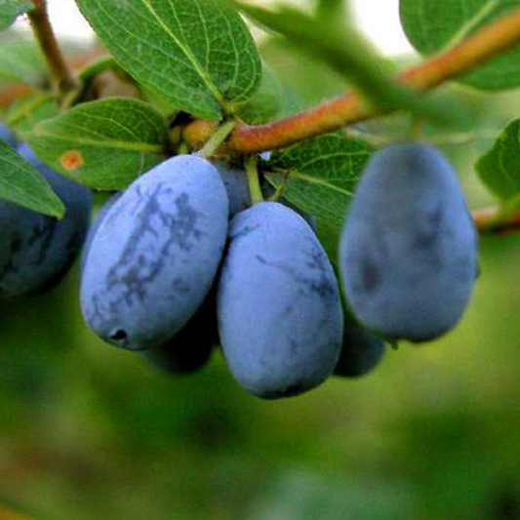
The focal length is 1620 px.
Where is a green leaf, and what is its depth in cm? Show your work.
Location: (102, 141)
Opposite edges: (32, 147), (167, 137)
Apparent size = sqrt((167 - 32)**2 + (147 - 137)**2) = 135 px
Physical size ~ 1.6 cm
Distance from the camera = focal length * physical size / apparent size = 1620 * 1.6 / 135 = 19.2 cm
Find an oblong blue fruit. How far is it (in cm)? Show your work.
Location: (408, 246)
Opposite edges: (408, 144), (410, 340)
Apparent size = sqrt((410 - 408)**2 + (340 - 144)**2) = 196 px
Physical size ~ 1.9 cm
Distance from the camera = focal length * physical size / apparent size = 1620 * 1.9 / 196 = 15.7 cm
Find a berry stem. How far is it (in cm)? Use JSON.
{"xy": [254, 180], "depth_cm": 18.3}
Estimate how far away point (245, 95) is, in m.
0.187
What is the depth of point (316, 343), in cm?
17.2
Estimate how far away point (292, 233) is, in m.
0.174
